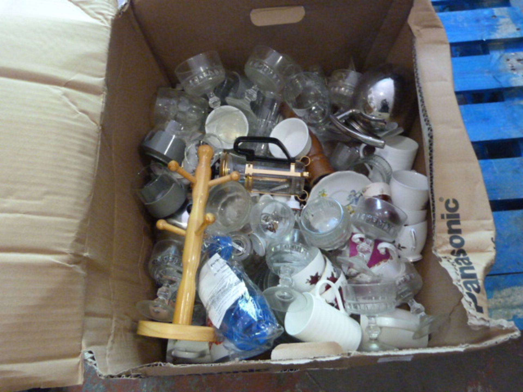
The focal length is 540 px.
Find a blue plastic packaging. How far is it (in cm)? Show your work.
Location: (245, 309)
Endpoints: (209, 241), (262, 352)
Span in pixels = sqrt((262 - 209)^2 + (352 - 241)^2) = 123 px
Physical span ≈ 17.5 cm
Distance from the camera = focal length * physical span / span in pixels = 540 * 17.5 / 123 = 76.8 cm
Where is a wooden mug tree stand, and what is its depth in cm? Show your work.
Location: (190, 255)
Endpoints: (176, 338), (207, 145)
Span in pixels = sqrt((207 - 176)^2 + (338 - 145)^2) = 195 px
Physical span ≈ 29.0 cm
Distance from the camera = focal length * physical span / span in pixels = 540 * 29.0 / 195 = 80.3 cm
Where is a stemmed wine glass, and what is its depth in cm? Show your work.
Location: (286, 268)
Endpoints: (282, 310), (293, 229)
Span in pixels = sqrt((293 - 282)^2 + (310 - 229)^2) = 82 px
Physical span ≈ 13.2 cm
Distance from the camera = focal length * physical span / span in pixels = 540 * 13.2 / 82 = 86.9 cm
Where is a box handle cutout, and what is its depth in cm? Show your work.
Location: (277, 15)
Endpoints: (250, 18), (304, 13)
Span in pixels = sqrt((304 - 250)^2 + (18 - 13)^2) = 54 px
Physical span ≈ 9.3 cm
Distance from the camera = focal length * physical span / span in pixels = 540 * 9.3 / 54 = 93.0 cm
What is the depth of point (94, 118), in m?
0.75
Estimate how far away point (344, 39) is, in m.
1.00
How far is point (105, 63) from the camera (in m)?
0.78
